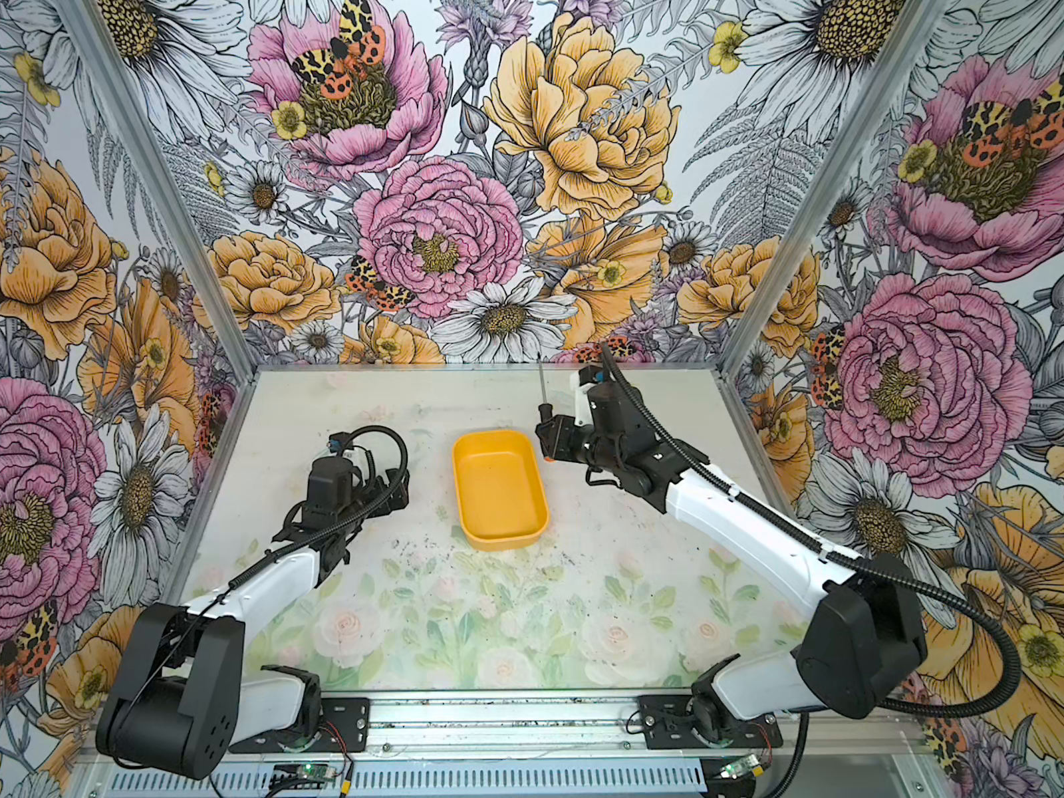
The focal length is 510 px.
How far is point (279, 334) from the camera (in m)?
1.206
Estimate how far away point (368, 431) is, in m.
0.773
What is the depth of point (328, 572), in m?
0.671
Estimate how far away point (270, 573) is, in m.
0.557
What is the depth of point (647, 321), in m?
1.188
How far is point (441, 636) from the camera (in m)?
0.841
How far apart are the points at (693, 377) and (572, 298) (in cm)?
38.5
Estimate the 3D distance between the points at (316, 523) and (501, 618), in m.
0.369
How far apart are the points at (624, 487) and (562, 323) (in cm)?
64.2
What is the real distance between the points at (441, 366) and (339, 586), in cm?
60.1
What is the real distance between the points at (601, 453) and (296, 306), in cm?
78.8
